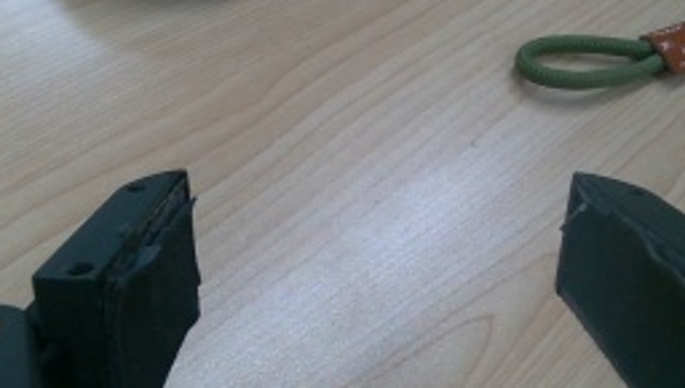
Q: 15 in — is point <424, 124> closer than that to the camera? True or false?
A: true
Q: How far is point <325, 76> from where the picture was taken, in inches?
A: 9.7 in
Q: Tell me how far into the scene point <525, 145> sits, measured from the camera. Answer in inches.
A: 9.2 in
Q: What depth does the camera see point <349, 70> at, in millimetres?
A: 249 mm
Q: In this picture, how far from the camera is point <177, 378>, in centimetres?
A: 17.2 cm
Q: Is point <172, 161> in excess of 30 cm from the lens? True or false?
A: false
